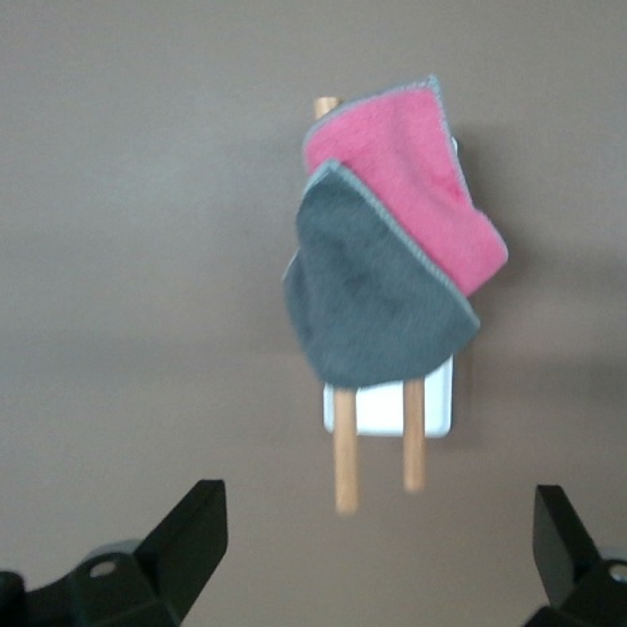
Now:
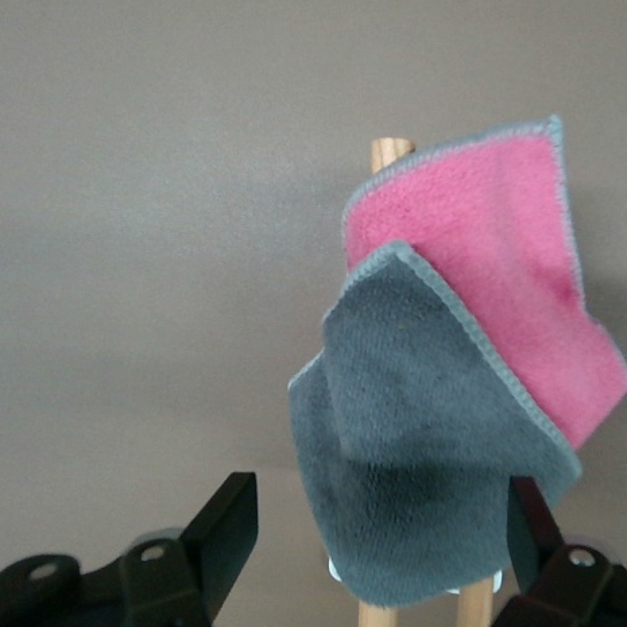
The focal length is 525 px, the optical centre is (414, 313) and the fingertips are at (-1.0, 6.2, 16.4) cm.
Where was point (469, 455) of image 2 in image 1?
[390, 292]
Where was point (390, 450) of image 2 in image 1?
[340, 290]
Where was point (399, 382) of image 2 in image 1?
[341, 248]
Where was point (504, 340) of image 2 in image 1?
[405, 218]
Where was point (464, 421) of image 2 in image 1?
[384, 271]
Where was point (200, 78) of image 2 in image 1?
[200, 64]
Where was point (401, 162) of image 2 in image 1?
[332, 111]
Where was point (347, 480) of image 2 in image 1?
[316, 315]
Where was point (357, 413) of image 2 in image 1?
[317, 269]
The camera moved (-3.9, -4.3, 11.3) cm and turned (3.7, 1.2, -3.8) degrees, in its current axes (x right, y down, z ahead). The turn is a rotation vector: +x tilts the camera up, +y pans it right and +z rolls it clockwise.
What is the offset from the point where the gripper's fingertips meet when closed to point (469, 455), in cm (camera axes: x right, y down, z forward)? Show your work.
Match in image 1: (390, 292)
Lens distortion: small
Corrected for the turn = (390, 292) rotated by (-3.7, -1.2, 3.8) degrees = (379, 324)
Parallax in y = 324 - 455 = -131 px
Pixels from centre = 324 - 313 = 11 px
Depth = (focal length * move down - pixels from centre * move ahead) / parallax = (525 * (-4.3) - 11 * 11.3) / (-131) = (-2257.5 - 124.3) / (-131) = -2381.8 / (-131) = 18.2 cm
Right of the camera = (x - centre x) * depth / focal length = (469 - 414) * 18.2 / 525 = 1.9 cm
Down from the camera = (y - centre y) * depth / focal length = (455 - 313) * 18.2 / 525 = 4.9 cm
Offset = (right, down, depth) - fingertips = (1.9, 4.9, 18.2) - (-1.0, 6.2, 16.4) = (2.9, -1.3, 1.8) cm
Between the fingers? no
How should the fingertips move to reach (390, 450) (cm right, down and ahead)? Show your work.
Match in image 1: (340, 290)
Lens distortion: small
Corrected for the turn = (340, 290) rotated by (-3.7, -1.2, 3.8) degrees = (329, 319)
Parallax in y = 319 - 450 = -131 px
Pixels from centre = 319 - 313 = 6 px
Depth = (focal length * move down - pixels from centre * move ahead) / parallax = (525 * (-4.3) - 6 * 11.3) / (-131) = (-2257.5 - 67.8) / (-131) = -2325.3 / (-131) = 17.8 cm
Right of the camera = (x - centre x) * depth / focal length = (390 - 414) * 17.8 / 525 = -0.8 cm
Down from the camera = (y - centre y) * depth / focal length = (450 - 313) * 17.8 / 525 = 4.6 cm
Offset = (right, down, depth) - fingertips = (-0.8, 4.6, 17.8) - (-1.0, 6.2, 16.4) = (0.2, -1.6, 1.4) cm
Between the fingers? no
